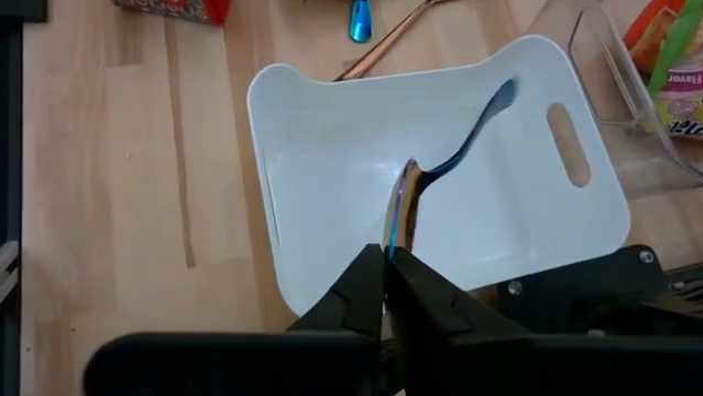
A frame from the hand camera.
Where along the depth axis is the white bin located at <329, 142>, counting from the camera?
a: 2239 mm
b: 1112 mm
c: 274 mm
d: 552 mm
c
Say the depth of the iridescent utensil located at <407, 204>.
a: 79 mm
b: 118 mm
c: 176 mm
b
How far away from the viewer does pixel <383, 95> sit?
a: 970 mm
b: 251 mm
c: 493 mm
b
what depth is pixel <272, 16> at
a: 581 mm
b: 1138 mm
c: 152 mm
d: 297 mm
d
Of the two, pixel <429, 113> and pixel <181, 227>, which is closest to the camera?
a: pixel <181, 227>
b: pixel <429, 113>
a
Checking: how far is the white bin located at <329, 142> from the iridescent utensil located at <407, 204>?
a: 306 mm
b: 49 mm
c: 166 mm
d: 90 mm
c
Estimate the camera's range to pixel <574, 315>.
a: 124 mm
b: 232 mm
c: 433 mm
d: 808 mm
b
